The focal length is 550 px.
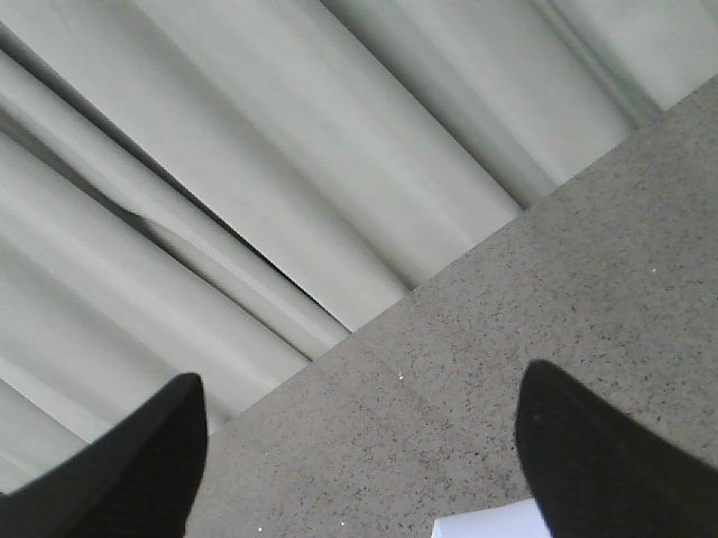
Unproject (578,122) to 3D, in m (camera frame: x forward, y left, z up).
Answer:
(0.578, -0.225, 0.141)

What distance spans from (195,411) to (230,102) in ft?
1.844

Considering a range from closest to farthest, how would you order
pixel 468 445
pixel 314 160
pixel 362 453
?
pixel 468 445, pixel 362 453, pixel 314 160

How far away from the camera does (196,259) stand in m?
0.690

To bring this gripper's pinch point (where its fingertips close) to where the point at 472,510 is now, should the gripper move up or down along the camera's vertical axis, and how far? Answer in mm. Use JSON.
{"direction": "down", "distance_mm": 146}

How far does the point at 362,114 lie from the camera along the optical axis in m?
0.578

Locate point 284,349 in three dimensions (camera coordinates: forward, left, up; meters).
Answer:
(0.748, 0.107, -0.125)

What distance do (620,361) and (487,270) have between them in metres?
0.219

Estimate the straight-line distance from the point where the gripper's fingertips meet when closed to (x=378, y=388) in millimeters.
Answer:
476

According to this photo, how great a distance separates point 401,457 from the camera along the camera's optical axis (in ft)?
1.572

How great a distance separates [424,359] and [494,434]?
0.146 m

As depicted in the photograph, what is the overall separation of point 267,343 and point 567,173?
43.2 centimetres

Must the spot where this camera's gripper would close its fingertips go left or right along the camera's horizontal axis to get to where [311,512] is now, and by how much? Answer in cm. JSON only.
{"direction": "left", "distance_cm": 4.9}

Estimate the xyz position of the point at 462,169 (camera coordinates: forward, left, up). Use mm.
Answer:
(608, -110, 97)

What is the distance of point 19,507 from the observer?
0.227ft

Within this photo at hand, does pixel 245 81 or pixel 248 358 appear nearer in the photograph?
pixel 245 81

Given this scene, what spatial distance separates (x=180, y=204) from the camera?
64.3 cm

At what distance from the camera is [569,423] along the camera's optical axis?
90 millimetres

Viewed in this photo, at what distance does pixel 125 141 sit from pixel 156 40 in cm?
11.5

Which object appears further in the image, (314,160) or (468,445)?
(314,160)

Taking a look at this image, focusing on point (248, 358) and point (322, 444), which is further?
point (248, 358)

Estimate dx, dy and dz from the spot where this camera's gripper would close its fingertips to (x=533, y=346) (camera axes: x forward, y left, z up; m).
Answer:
(0.341, -0.141, -0.043)

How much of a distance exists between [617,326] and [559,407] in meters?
0.353

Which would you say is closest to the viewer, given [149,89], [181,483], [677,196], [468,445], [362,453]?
[181,483]

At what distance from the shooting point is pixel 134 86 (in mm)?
573

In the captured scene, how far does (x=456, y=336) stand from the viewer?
1.796 feet

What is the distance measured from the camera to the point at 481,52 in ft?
1.787
